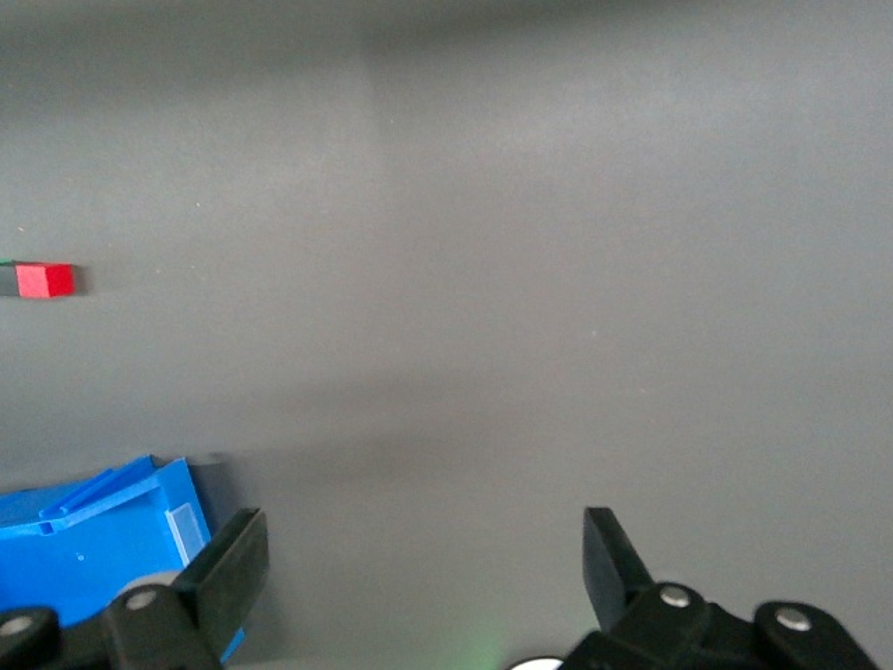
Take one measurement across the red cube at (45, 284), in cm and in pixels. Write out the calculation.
Physical size ≈ 3.9 cm
Edge pixels: (45, 263), (45, 298)
Size in the image = 298 - 263 = 35 px
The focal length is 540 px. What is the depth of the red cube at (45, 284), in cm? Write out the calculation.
Depth = focal length × physical size / size in the image = 540 × 3.9 / 35 = 60.2 cm
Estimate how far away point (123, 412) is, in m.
0.661
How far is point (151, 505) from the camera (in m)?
0.683
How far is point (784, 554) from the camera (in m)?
0.634
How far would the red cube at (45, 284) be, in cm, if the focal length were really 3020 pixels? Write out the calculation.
Depth = focal length × physical size / size in the image = 3020 × 3.9 / 35 = 336.5 cm
